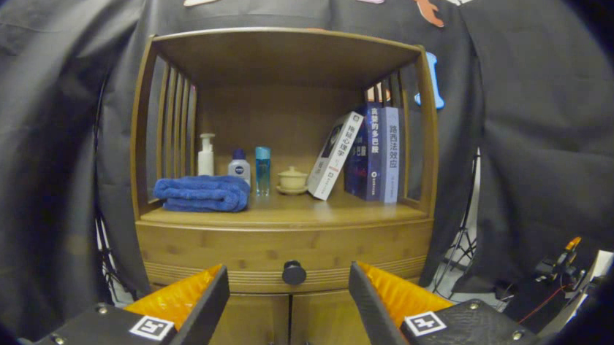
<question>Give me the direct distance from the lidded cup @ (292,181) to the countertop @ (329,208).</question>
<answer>A straight line from the lidded cup @ (292,181) to the countertop @ (329,208) would be 17.2 centimeters long.</answer>
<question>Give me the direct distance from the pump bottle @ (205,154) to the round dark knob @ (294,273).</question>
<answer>A straight line from the pump bottle @ (205,154) to the round dark knob @ (294,273) would be 43.9 centimeters long.</answer>
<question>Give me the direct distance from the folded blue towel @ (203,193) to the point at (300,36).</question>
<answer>A straight line from the folded blue towel @ (203,193) to the point at (300,36) would be 38.5 centimeters long.</answer>
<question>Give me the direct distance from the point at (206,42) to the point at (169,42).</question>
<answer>A straight line from the point at (206,42) to the point at (169,42) would be 7.8 centimeters long.</answer>
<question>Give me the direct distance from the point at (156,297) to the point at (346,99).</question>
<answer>A straight line from the point at (156,297) to the point at (346,99) would be 77.9 centimeters long.</answer>
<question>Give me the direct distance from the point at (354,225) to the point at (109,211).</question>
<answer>A straight line from the point at (354,225) to the point at (109,211) would be 77.0 centimeters long.</answer>
